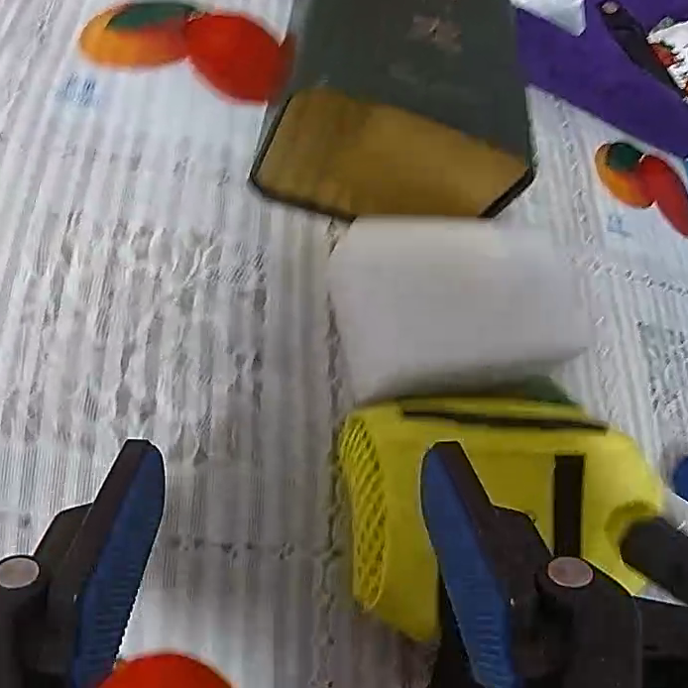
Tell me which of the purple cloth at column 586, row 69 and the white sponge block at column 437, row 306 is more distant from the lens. Measured from the camera, the farther of the purple cloth at column 586, row 69 and the white sponge block at column 437, row 306 is the purple cloth.
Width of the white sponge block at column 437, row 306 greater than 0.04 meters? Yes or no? Yes.
